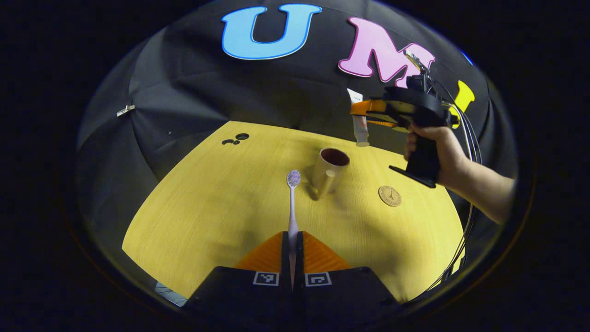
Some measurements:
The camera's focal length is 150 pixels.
Is the round wooden coaster at pixel (390, 195) in excess of 90cm from the lens? Yes or no?
no
Could you estimate how far the yellow desktop at pixel (221, 207) is from the camera?
approx. 29.3cm
how far between the tan cup at pixel (329, 170) and the yellow desktop at pixel (221, 207)
approx. 25.7cm
Which one is more distant from the lens: the tan cup at pixel (329, 170) or pixel (277, 246)?
the tan cup at pixel (329, 170)
In this picture, how far from the camera is pixel (305, 215)?
approx. 31.4cm
Find the distance between pixel (206, 222) and the camera.
approx. 25.6cm
